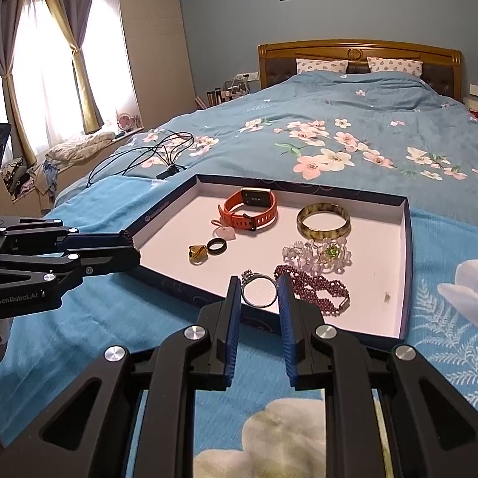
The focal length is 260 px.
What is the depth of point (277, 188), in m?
0.34
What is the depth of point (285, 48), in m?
1.95
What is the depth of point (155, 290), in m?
0.24
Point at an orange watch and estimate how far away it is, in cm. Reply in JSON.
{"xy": [246, 196], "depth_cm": 33.8}
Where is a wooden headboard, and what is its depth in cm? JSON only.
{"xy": [442, 69], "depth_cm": 137.0}
